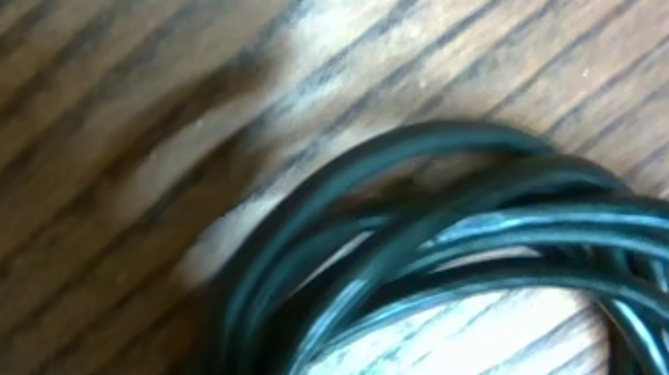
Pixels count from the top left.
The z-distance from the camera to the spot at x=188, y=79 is 8 cm.
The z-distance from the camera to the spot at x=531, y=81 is 10 cm.
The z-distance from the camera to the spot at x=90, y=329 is 9 cm.
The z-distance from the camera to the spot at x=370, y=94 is 9 cm.
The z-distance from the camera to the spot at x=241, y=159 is 9 cm.
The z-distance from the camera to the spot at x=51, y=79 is 8 cm.
